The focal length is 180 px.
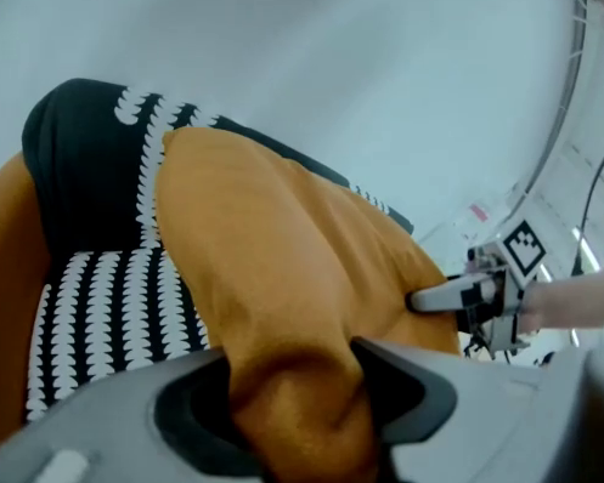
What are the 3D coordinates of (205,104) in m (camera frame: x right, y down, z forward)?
(-0.208, -0.304, 0.327)

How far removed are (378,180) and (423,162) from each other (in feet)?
0.836

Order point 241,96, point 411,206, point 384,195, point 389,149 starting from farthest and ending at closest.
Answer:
point 411,206
point 384,195
point 389,149
point 241,96

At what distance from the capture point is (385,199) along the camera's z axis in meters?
0.866

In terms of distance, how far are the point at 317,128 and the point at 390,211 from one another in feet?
2.081

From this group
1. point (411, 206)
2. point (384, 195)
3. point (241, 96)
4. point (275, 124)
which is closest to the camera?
point (241, 96)

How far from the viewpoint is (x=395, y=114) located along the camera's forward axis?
51.2 centimetres

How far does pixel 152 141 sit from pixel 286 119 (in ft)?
1.055

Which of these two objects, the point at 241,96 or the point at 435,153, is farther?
the point at 435,153

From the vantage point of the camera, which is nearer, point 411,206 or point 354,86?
point 354,86

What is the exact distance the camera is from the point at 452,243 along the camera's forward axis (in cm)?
154.0

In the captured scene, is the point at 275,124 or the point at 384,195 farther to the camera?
the point at 384,195

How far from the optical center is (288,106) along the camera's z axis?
41.1 cm

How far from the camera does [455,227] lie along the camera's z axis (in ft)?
5.080

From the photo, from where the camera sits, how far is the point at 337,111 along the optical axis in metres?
0.460

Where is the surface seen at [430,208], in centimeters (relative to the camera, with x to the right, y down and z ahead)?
(86.8, -23.5, 109.1)

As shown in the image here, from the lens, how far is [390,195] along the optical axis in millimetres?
853

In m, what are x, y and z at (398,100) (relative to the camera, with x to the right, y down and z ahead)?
(0.304, -0.455, 0.469)

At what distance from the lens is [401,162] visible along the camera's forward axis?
0.693 meters

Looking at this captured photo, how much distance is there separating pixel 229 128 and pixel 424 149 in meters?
0.769

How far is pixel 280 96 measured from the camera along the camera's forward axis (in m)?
0.386

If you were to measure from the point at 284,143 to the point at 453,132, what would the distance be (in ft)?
2.540

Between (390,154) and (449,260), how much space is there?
1517 millimetres
